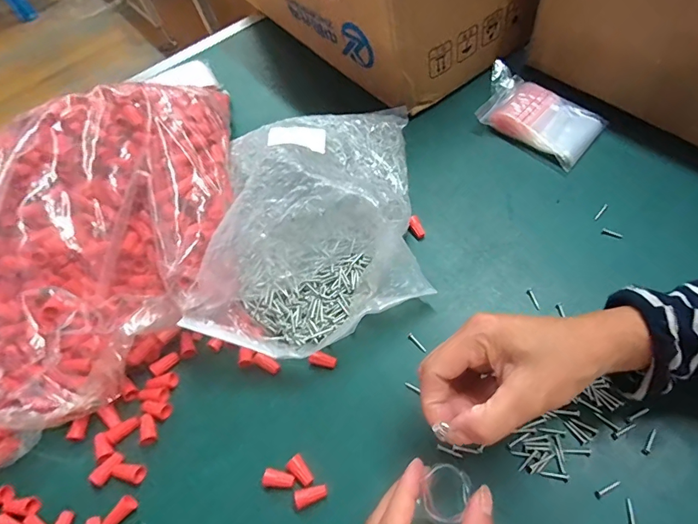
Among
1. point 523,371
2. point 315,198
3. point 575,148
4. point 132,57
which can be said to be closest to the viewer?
point 523,371

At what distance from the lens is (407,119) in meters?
0.48

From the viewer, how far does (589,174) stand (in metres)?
0.41

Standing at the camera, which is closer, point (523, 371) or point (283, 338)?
point (523, 371)

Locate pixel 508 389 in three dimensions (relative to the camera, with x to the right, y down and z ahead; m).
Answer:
(0.092, 0.073, 0.233)

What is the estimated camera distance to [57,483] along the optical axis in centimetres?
36.2

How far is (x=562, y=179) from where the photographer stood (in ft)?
1.37

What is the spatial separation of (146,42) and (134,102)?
1.95 m

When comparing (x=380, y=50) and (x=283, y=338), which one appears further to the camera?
(x=380, y=50)

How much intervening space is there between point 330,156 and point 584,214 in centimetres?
24.9

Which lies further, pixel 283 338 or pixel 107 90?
pixel 107 90

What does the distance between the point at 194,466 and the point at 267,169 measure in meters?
0.24

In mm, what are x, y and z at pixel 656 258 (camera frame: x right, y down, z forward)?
(286, -4, 363)

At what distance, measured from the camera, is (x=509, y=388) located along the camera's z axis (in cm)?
23.3

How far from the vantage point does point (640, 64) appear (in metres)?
0.41

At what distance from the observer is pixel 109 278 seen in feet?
1.30

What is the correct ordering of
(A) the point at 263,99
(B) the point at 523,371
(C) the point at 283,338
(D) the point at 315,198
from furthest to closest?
(A) the point at 263,99 > (C) the point at 283,338 > (D) the point at 315,198 > (B) the point at 523,371

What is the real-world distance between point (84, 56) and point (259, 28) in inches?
73.62

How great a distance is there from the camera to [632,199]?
0.39 metres

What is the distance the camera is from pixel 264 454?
1.115 ft

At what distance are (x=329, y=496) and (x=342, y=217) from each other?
9.80 inches

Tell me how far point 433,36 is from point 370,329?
0.988ft

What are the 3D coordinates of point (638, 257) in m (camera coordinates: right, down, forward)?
(0.270, -0.004, 0.365)
